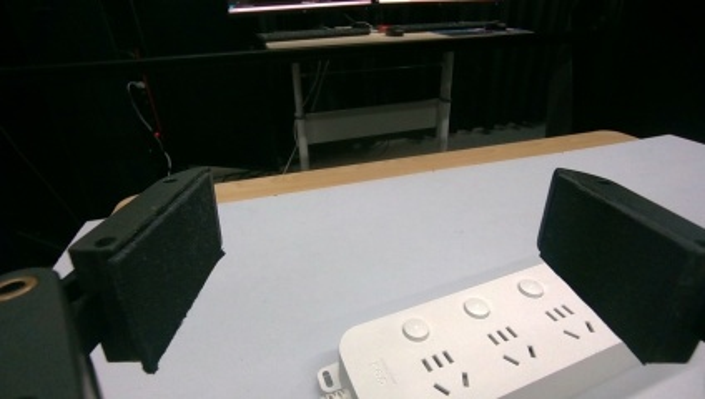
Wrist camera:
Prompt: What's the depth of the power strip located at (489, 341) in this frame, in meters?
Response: 0.200 meters

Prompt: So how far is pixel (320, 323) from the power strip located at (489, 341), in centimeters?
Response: 11.4 centimeters

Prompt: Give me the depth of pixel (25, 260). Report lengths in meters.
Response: 1.120 meters

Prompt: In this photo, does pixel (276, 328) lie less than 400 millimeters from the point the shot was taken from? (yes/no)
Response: yes

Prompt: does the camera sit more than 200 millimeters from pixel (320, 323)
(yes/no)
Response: yes

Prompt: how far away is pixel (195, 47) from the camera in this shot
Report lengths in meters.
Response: 1.833 meters

